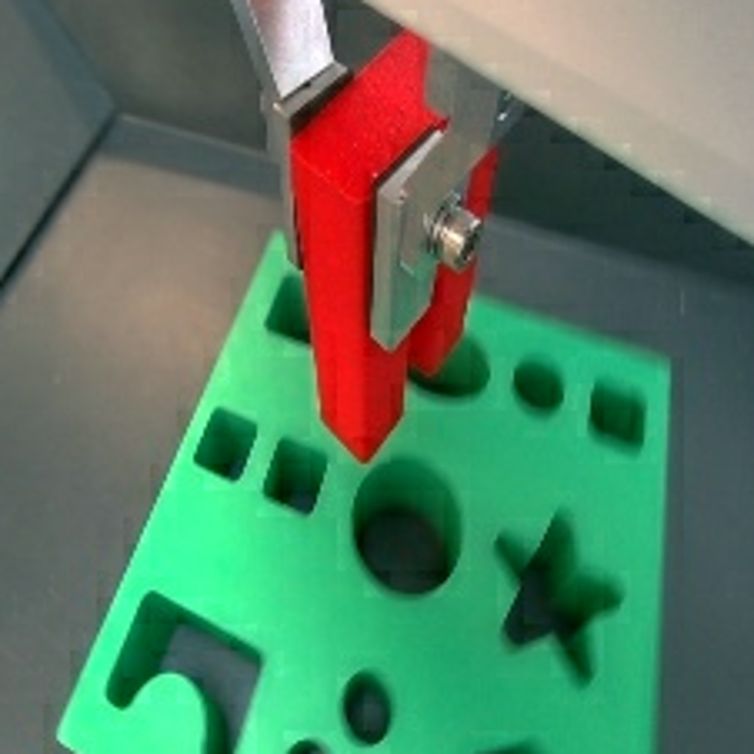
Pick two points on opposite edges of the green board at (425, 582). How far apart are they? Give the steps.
Real span: about 22.9 cm
Opposite edges: (157, 507), (658, 648)
Span in the image = sqrt((658 - 157)^2 + (648 - 507)^2) = 520 px
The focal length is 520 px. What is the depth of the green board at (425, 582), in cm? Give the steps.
Distance from the camera = focal length * real span / span in the image = 520 * 22.9 / 520 = 22.9 cm
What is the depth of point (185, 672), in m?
0.27
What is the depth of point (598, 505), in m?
0.24
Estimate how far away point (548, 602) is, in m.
0.27
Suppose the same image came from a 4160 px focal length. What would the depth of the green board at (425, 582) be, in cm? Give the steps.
Distance from the camera = focal length * real span / span in the image = 4160 * 22.9 / 520 = 183.2 cm
